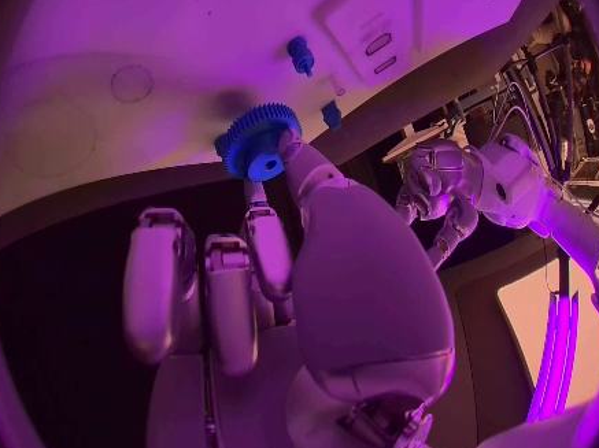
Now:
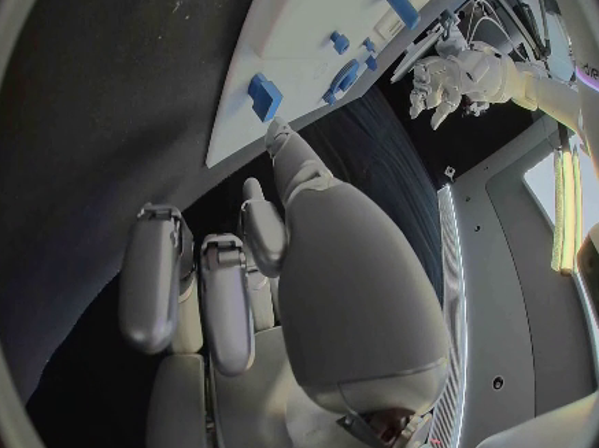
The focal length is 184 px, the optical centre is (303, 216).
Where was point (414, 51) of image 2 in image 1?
[414, 137]
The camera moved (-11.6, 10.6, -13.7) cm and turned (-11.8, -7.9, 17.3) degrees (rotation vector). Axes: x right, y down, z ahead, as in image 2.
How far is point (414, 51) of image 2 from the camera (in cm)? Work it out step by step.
Same point in image 1: (414, 137)
Lens distortion: too large to triangulate
Depth by eye ~ 113.7 cm
